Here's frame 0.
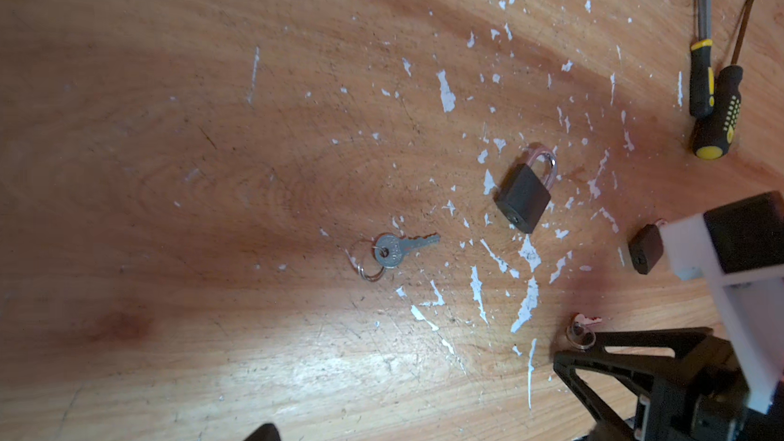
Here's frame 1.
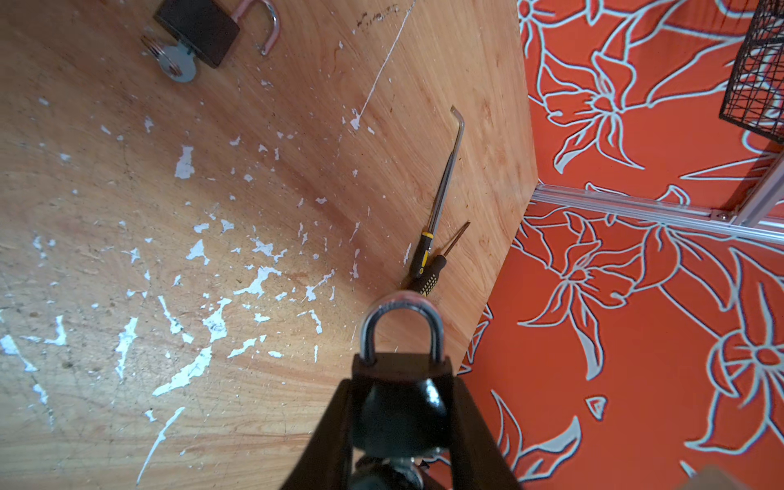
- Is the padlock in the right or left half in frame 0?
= right
